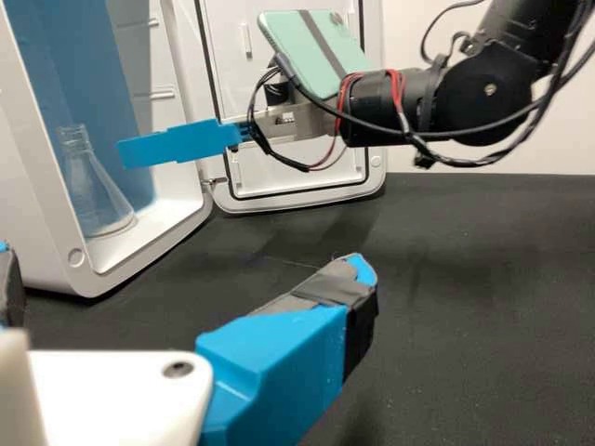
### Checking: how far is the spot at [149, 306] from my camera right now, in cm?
Approximately 43.4 cm.

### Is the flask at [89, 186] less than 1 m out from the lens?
Yes.

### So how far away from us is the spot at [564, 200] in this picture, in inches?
Approximately 22.2 in.

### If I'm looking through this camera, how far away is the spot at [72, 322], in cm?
Approximately 42.1 cm.

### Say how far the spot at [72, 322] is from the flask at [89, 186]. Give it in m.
Approximately 0.188 m.

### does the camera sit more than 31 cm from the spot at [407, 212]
Yes.

